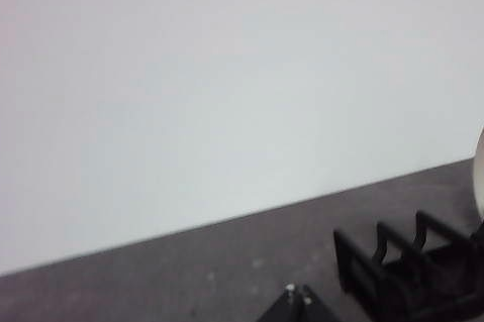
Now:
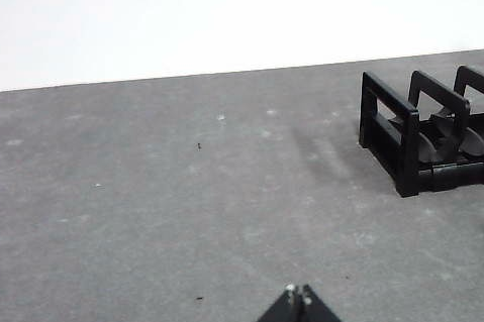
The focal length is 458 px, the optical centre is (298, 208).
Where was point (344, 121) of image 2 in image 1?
[324, 265]
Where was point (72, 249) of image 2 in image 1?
out of view
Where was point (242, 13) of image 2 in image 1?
[220, 172]
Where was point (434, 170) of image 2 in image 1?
[412, 316]
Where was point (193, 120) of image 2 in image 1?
[185, 284]
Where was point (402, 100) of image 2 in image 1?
[370, 261]
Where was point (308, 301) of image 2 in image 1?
on the gripper
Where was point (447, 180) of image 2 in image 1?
out of view
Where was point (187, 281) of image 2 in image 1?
out of view
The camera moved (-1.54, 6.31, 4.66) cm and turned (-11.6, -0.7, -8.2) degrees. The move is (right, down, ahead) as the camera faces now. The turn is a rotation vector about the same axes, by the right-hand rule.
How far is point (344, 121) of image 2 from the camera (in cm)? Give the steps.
Match in image 1: (324, 265)
Lens distortion: small
With the camera's turn undone = (324, 265) rotated by (11.6, 0.7, 8.2) degrees = (328, 176)
Parallax in y = 176 - 121 = 55 px
Pixels from centre = 176 - 208 = -32 px
Depth = (focal length × move down - pixels from centre × move ahead) / parallax = (458 × 6.31 - (-32) × 4.66) / 55 = (2889.98 - (-149.12)) / 55 = 3039.1 / 55 = 55.3 cm
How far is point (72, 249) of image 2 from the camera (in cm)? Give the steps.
Match in image 1: out of view, so can't triangulate
Depth ≈ 35.2 cm
